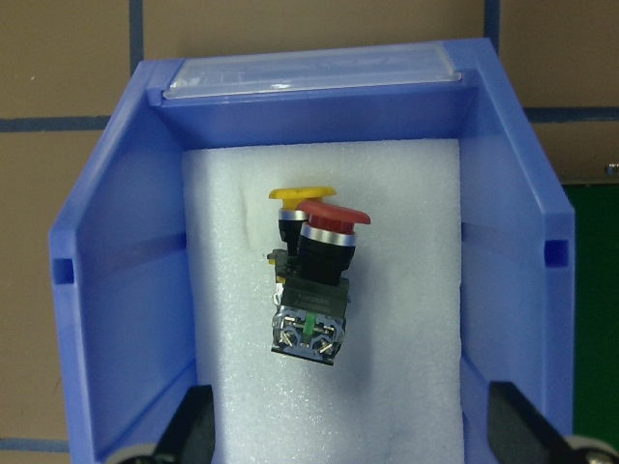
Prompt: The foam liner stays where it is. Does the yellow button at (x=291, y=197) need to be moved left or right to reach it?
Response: right

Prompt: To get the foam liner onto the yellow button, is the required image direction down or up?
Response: up

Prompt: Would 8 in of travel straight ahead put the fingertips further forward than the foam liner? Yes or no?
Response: Yes

